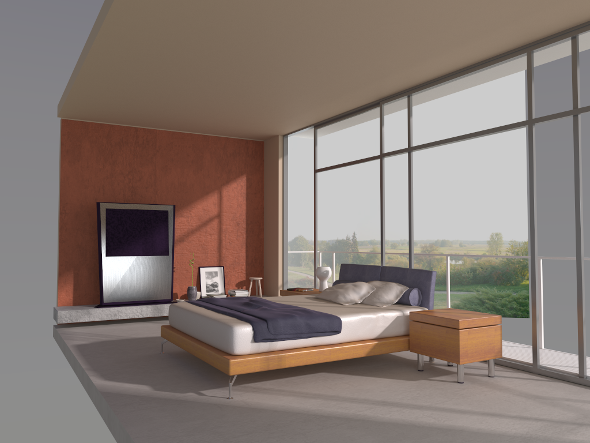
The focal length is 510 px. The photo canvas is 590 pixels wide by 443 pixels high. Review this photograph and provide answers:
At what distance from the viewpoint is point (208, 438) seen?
3.24m

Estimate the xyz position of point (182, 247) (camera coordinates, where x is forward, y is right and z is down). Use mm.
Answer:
(8756, -1930, 439)

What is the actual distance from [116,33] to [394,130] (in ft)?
72.4

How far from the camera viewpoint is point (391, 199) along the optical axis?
25450 millimetres

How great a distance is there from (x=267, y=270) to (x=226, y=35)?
5.33 meters

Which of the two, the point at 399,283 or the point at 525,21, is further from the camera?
the point at 399,283

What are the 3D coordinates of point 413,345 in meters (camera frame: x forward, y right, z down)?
(4.93, 1.14, 1.19)

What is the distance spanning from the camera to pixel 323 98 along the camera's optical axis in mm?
6835

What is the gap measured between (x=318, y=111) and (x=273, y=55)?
233cm

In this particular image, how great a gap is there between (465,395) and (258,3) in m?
3.58

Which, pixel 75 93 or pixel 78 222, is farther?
pixel 78 222

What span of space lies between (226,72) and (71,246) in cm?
397

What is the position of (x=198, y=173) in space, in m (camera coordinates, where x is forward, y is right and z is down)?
(8.94, -1.69, -0.83)

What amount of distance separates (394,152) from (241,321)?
10.9 ft

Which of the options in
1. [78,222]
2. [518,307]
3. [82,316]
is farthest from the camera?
[518,307]

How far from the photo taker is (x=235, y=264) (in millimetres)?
9241

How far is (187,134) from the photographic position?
29.1 feet

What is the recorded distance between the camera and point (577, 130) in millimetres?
4553

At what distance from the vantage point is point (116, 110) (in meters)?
7.44

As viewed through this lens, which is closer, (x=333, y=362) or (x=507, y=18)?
(x=507, y=18)

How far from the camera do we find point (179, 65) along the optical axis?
18.2ft

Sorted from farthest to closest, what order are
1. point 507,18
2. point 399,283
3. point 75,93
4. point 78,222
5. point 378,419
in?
point 78,222 → point 75,93 → point 399,283 → point 507,18 → point 378,419

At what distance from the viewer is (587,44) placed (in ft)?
16.3
